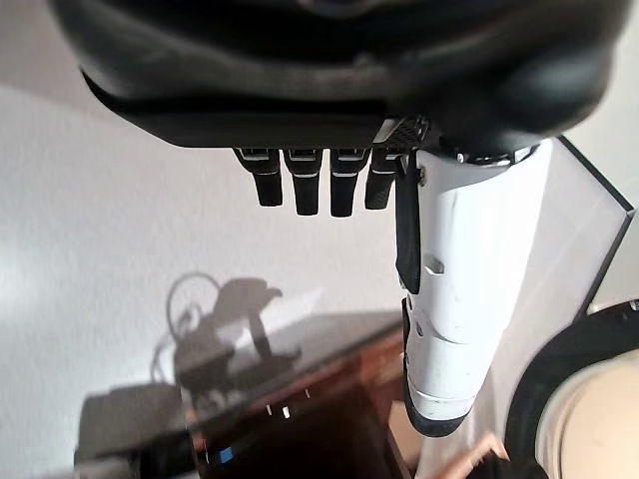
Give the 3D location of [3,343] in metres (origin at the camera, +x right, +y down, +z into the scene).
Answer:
(-0.467, 0.157, 0.461)

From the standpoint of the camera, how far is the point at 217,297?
594mm

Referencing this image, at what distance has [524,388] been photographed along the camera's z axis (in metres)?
0.490

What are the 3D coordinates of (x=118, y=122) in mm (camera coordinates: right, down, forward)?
(-433, -233, 666)

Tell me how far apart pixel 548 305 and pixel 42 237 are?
1192mm

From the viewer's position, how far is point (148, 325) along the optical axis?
0.536m

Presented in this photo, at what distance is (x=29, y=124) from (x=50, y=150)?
0.067 metres

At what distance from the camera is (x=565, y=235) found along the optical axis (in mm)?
1089

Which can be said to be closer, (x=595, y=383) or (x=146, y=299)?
(x=595, y=383)

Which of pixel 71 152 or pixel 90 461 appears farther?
pixel 71 152

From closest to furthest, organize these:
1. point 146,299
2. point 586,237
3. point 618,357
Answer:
point 618,357 → point 146,299 → point 586,237

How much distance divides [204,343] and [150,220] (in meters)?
0.255

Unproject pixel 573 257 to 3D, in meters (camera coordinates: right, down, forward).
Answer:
(0.807, 0.076, 1.056)

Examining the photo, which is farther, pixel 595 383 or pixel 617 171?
pixel 617 171

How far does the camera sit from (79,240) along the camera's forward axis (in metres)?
0.553

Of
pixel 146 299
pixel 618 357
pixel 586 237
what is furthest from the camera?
pixel 586 237

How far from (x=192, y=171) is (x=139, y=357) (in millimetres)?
371

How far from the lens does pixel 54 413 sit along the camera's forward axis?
45.0cm

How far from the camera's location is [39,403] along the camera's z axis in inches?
17.67

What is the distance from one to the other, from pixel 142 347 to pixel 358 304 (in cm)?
40.5

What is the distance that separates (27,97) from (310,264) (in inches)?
25.20

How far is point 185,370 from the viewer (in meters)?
0.527

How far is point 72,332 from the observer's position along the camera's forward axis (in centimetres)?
49.6
